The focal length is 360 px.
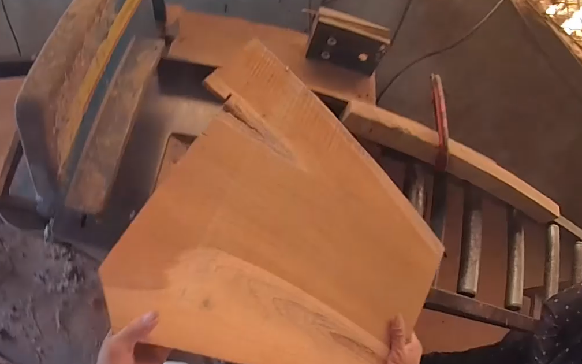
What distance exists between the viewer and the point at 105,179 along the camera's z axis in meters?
0.498

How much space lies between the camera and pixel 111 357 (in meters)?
0.315

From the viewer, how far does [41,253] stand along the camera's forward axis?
131.5 centimetres

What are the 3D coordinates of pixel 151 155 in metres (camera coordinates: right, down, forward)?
(-0.291, -0.062, 0.710)

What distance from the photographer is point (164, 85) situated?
2.682 ft

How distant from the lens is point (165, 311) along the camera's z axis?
0.370m

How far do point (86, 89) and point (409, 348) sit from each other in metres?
0.666

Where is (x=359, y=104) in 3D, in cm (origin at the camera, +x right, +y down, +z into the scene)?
(15.2, -16.9, 74.6)

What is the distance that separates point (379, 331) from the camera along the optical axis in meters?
0.529

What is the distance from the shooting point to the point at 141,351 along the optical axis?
36.2cm

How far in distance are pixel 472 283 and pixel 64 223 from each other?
94.6cm

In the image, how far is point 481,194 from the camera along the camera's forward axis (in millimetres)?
888

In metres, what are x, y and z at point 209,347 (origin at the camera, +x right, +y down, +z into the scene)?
(-0.095, 0.200, 0.388)

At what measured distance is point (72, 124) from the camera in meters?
0.446
